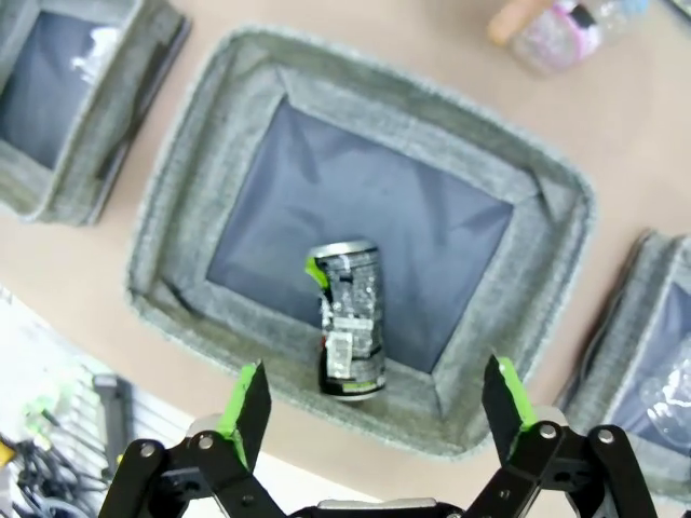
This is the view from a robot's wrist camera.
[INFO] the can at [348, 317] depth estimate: 27 cm.
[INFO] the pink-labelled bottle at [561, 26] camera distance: 24 cm.
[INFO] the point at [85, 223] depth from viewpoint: 31 cm.
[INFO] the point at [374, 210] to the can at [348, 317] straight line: 9 cm.
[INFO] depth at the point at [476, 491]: 33 cm.
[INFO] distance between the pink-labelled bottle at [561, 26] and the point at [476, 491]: 42 cm.
